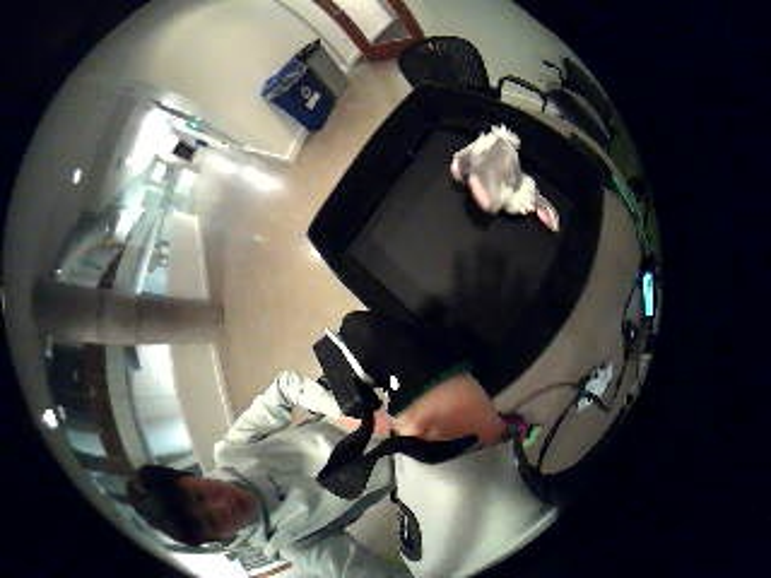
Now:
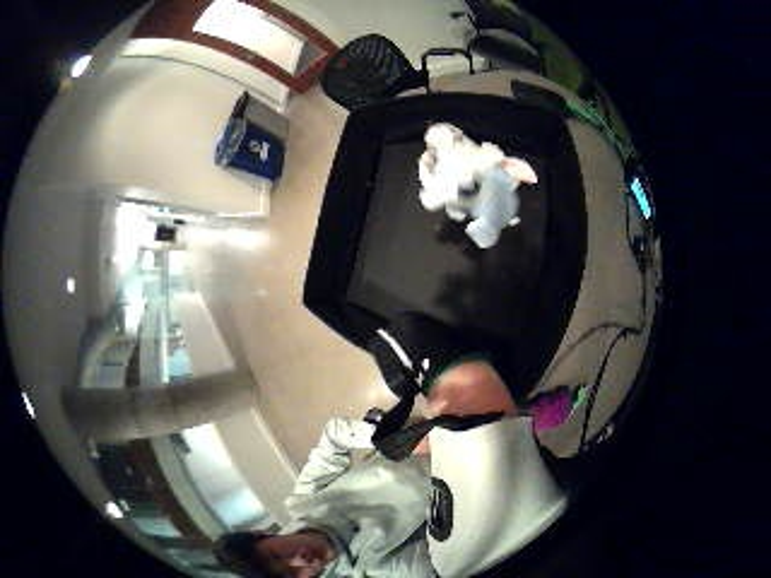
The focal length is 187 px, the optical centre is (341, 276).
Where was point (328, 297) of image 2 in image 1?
[334, 238]
